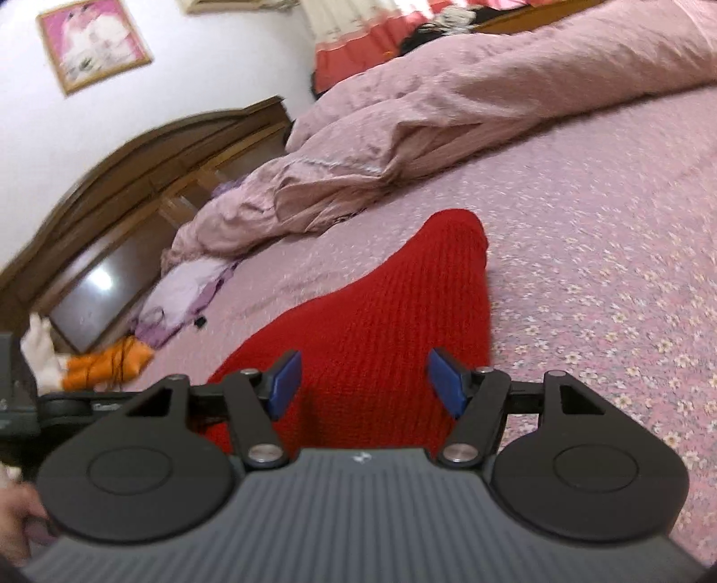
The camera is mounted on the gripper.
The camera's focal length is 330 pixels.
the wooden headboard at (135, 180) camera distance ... 117.5 cm
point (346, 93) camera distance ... 114.8 cm
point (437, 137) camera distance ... 57.9 cm
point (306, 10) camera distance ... 208.0 cm
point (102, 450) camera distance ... 4.6 cm
